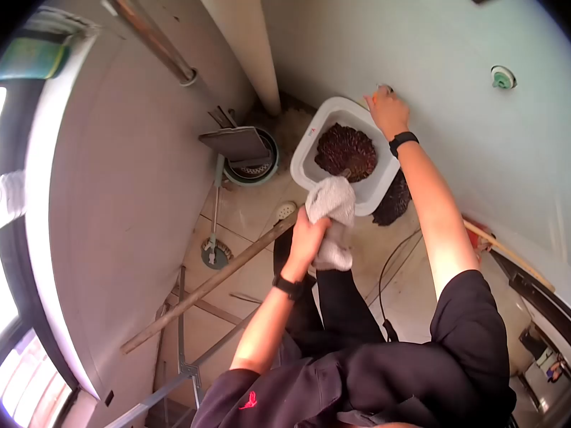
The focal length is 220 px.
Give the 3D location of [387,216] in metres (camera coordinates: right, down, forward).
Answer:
(0.533, 0.007, 1.060)

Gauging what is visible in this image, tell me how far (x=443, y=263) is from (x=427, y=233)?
0.06m

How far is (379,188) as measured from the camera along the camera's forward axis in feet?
2.36

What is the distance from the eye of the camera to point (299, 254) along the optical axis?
0.37 meters

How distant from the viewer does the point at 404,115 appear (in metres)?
0.38

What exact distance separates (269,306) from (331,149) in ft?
2.06

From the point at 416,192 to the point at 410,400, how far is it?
0.31m

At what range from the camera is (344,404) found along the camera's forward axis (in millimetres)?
147

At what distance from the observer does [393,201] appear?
997mm

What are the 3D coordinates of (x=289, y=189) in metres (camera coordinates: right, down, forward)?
(0.020, -0.118, 1.060)

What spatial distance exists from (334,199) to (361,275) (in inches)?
38.09

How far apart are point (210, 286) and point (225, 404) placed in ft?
1.25

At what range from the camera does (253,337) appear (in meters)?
0.32

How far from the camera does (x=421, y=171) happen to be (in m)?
0.31

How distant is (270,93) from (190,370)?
1.01 metres

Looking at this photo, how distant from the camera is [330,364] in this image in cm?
22.6

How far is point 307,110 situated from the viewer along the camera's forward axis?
0.98m

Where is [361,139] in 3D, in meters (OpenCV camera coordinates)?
(0.278, -0.278, 0.743)
